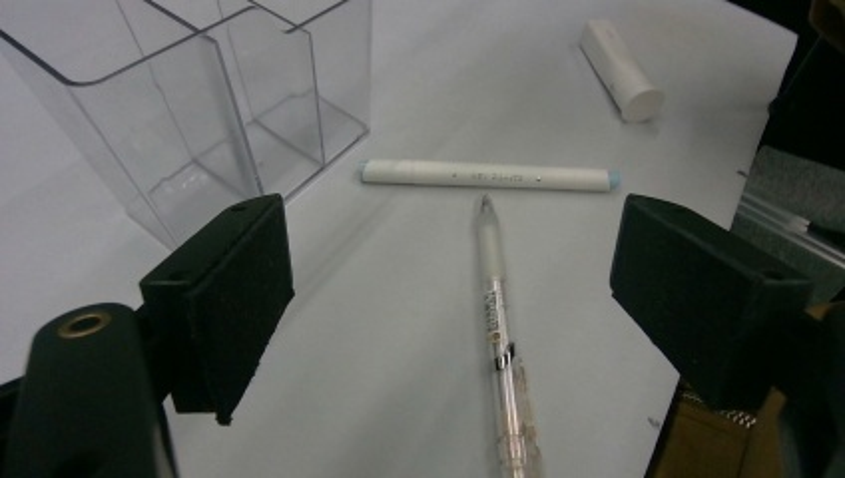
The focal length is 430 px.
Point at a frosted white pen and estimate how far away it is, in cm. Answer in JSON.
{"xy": [397, 172], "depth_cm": 23.2}
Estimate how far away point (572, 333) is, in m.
0.200
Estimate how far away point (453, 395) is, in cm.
18.0
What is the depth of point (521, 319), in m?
0.202
